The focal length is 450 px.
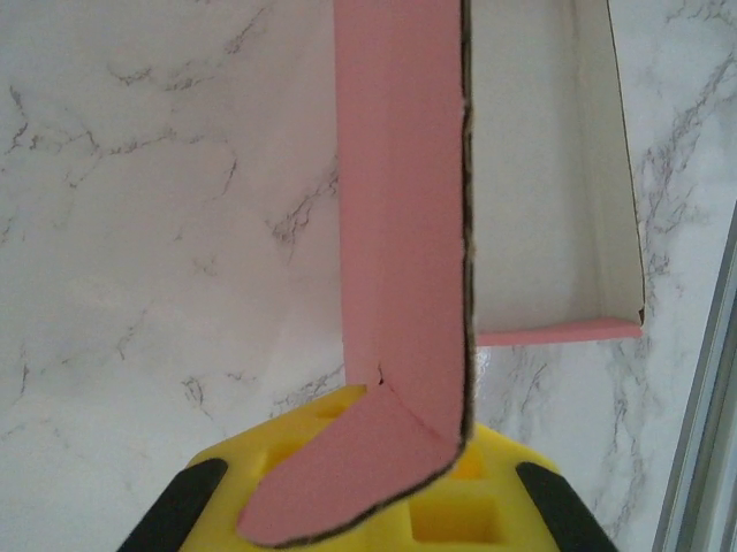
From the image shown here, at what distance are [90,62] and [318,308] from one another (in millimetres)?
158

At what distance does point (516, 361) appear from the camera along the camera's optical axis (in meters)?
0.248

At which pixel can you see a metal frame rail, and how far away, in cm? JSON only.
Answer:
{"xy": [703, 403], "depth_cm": 27.6}

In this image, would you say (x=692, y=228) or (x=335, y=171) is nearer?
(x=335, y=171)

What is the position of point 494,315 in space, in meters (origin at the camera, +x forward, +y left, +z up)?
(0.243, -0.069, -0.022)

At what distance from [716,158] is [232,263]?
309mm

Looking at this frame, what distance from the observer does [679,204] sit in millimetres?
280

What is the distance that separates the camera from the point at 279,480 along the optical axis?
0.198ft

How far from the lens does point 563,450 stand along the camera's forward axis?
0.252 meters

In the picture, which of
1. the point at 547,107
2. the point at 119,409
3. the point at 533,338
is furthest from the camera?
the point at 547,107

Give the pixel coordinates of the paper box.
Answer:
[402, 229]

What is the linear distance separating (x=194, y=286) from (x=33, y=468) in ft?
0.336

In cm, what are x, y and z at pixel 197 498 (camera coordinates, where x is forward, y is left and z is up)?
(5.5, 2.1, -2.8)

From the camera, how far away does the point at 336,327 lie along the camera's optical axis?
0.228 metres

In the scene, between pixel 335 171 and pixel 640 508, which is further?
pixel 640 508

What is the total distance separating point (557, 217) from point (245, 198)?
0.178 metres

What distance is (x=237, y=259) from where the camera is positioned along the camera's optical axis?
0.718ft

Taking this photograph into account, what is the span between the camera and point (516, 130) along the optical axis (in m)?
0.262

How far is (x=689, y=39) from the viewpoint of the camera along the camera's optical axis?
29.0 cm
